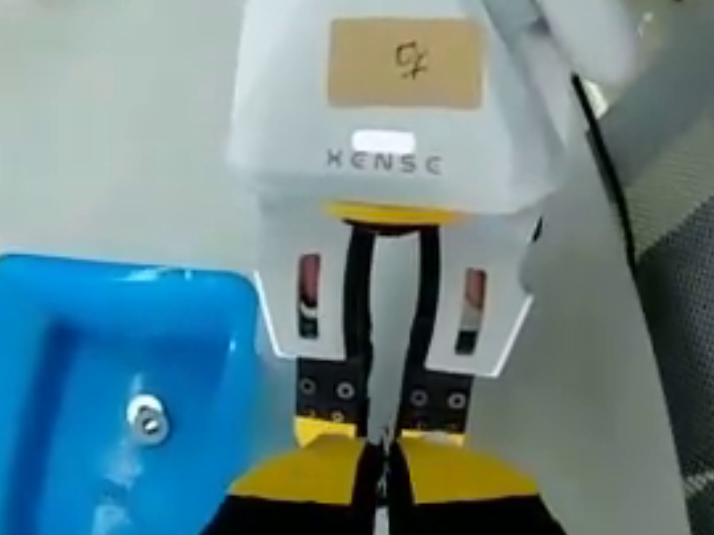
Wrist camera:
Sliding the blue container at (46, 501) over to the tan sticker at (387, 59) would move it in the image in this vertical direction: up.
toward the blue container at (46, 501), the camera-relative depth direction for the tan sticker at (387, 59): farther
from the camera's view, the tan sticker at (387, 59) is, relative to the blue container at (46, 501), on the right.
